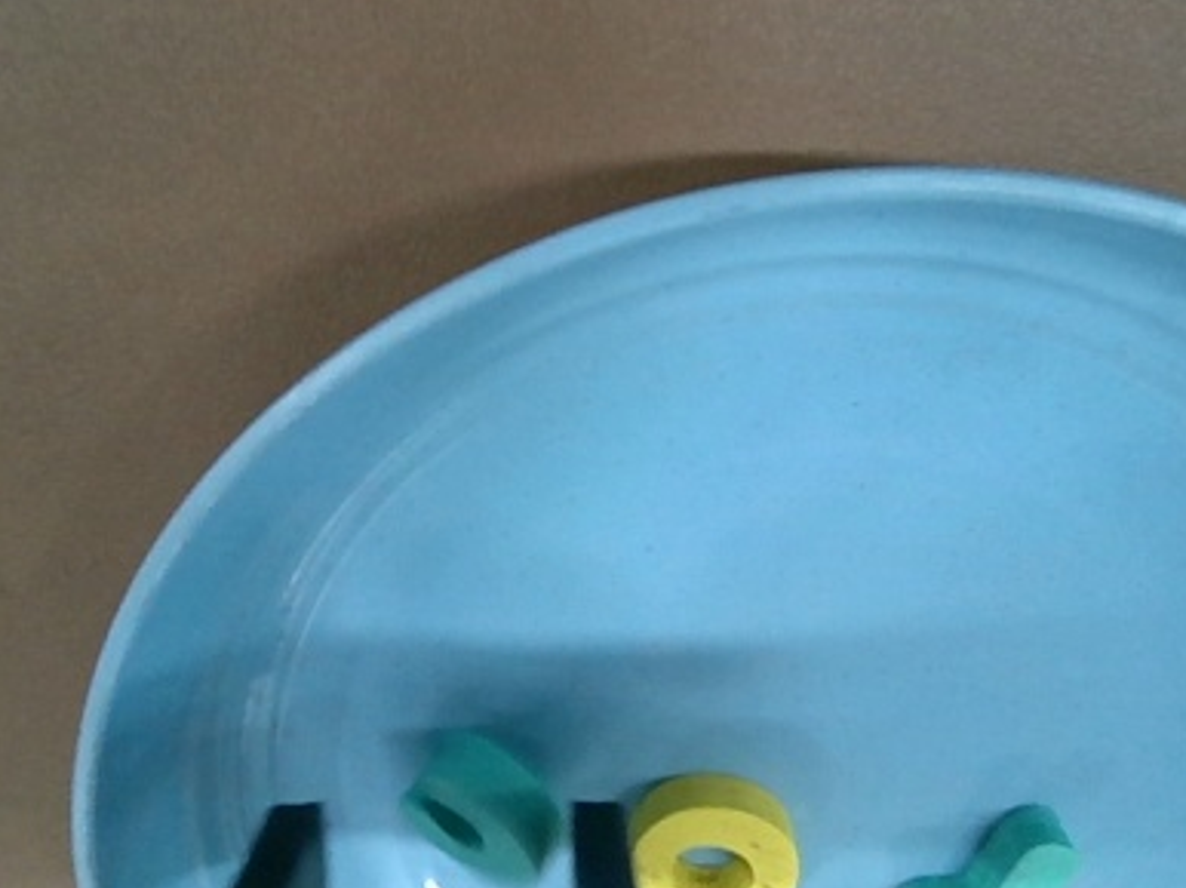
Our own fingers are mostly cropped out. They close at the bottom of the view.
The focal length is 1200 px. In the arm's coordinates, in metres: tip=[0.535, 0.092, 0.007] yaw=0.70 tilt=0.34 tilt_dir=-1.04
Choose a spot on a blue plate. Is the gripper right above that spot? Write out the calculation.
Blue plate: at (1006, 471)
Going straight down, the gripper lands at: (453, 834)
Gap right in the picture: about 0.072 m
Gap up in the picture: about 0.054 m
Picture right, in the arm's axes = (cos(yaw), sin(yaw)) = (cos(0.70), sin(0.70)) = (0.765, 0.644)
Picture up, in the arm's axes = (-sin(yaw), cos(yaw)) = (-0.644, 0.765)
Move = gap right * picture right + gap up * picture up = 0.072 * (0.765, 0.644) + 0.054 * (-0.644, 0.765) = (0.020, 0.088) m
Goal = tip + move = (0.535, 0.092) + (0.020, 0.088) = (0.555, 0.180) m
Length of the move = sqrt(0.020^2 + 0.088^2) = 0.090 m
Lined up (within 0.02 m)? 0.090 >= 0.02, so no
